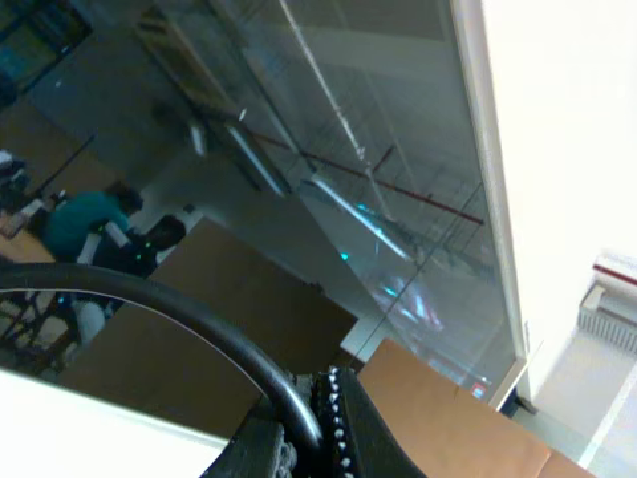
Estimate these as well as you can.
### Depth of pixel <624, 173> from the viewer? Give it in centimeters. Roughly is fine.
Estimated at 200 cm.

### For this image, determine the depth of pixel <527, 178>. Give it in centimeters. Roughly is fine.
Roughly 130 cm.

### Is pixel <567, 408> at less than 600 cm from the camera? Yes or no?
yes

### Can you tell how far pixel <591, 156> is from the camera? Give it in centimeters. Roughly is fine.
It's 168 cm away.

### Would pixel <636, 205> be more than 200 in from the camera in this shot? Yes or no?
no

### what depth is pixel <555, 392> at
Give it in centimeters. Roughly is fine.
Close to 290 cm.

